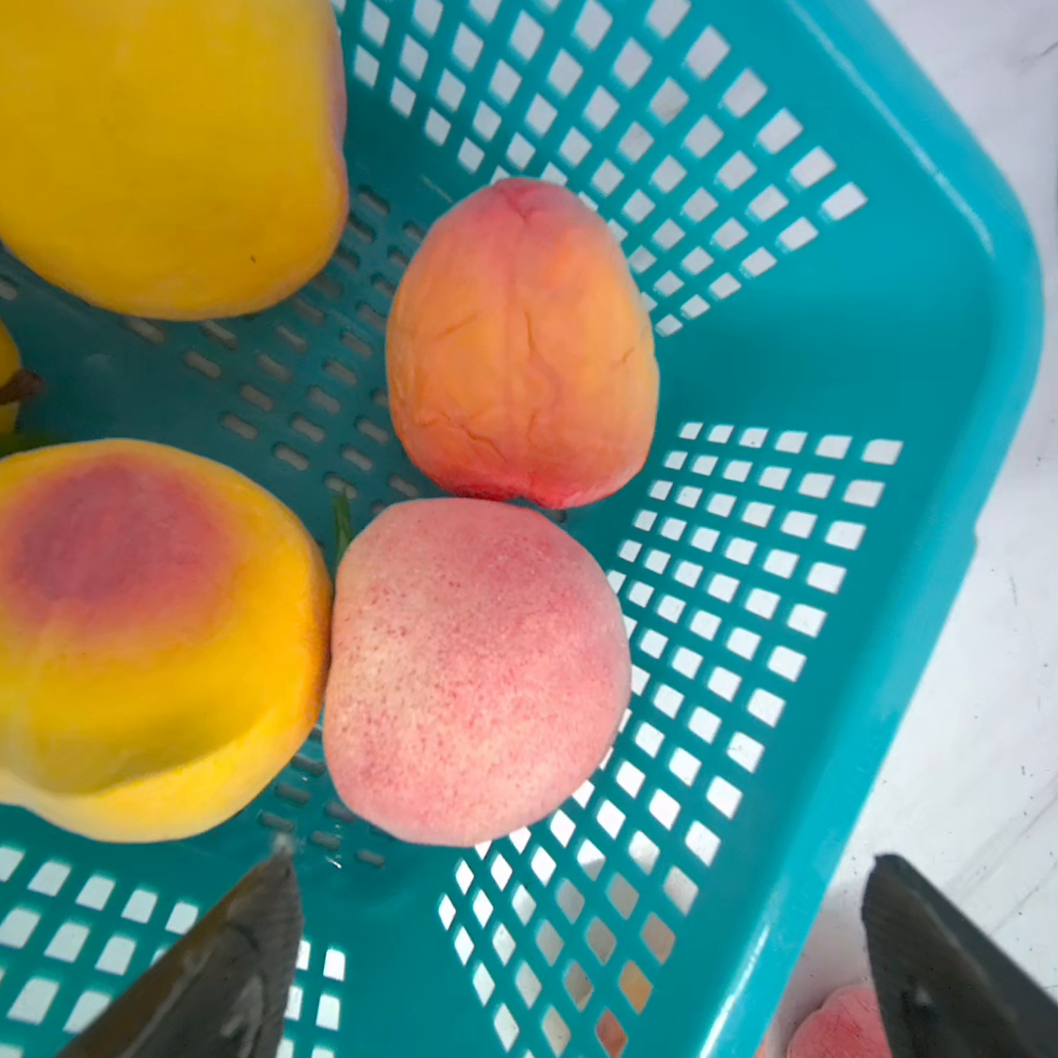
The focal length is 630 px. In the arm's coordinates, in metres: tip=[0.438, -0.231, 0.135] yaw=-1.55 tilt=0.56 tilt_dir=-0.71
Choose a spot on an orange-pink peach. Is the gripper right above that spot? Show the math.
Orange-pink peach: at (519, 339)
Going straight down, the gripper lands at: (499, 781)
Gap right in the image: about 0.007 m
Gap up in the image: about 0.085 m
Image right, in the arm's axes = (cos(yaw), sin(yaw)) = (cos(-1.55), sin(-1.55)) = (0.021, -1.000)
Image up, in the arm's axes = (-sin(yaw), cos(yaw)) = (1.000, 0.021)
Move = gap right * image right + gap up * image up = 0.007 * (0.021, -1.000) + 0.085 * (1.000, 0.021) = (0.085, -0.005) m
Goal = tip + move = (0.438, -0.231) + (0.085, -0.005) = (0.523, -0.236) m
Length of the move = sqrt(0.085^2 + (-0.005)^2) = 0.085 m
Lined up (within 0.02 m)? 0.085 >= 0.02, so no
